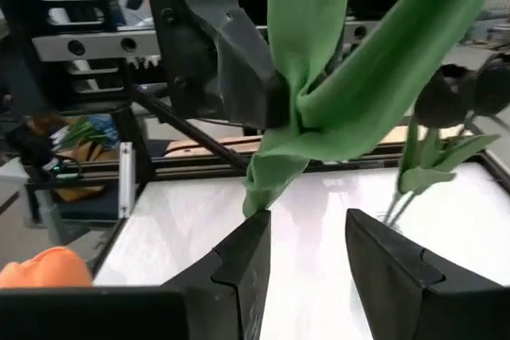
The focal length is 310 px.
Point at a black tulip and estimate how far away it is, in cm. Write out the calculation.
Location: (502, 71)
Edges: (492, 115), (506, 54)
Size in the image = sqrt((506 - 492)^2 + (115 - 54)^2) = 63 px
Real size ≈ 4.2 cm
Distance from the camera = focal length * real size / size in the image = 310 * 4.2 / 63 = 20.7 cm
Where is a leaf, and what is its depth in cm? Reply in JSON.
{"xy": [473, 144], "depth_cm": 26.9}
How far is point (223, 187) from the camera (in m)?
0.65
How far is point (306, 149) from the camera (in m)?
0.07
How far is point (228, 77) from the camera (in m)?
0.09
